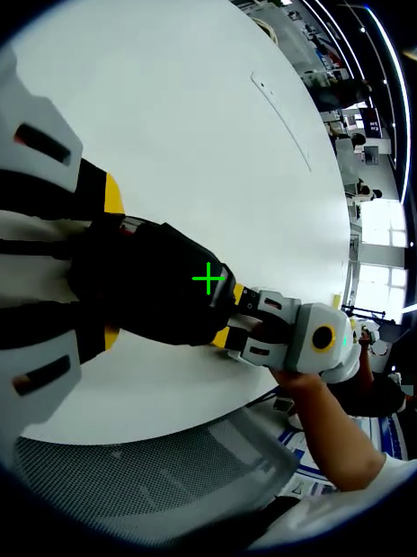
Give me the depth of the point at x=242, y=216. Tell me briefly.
Looks like 21.3 centimeters.
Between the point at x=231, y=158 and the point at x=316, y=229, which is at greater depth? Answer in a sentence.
My answer is the point at x=316, y=229.
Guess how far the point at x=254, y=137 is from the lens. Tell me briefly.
21.1 centimeters from the camera.
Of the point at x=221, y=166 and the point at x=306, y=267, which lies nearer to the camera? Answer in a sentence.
I'd say the point at x=221, y=166.
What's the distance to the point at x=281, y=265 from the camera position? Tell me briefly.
30.7 centimeters.
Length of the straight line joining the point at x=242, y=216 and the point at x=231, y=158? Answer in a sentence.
It comes to 7.1 centimeters.
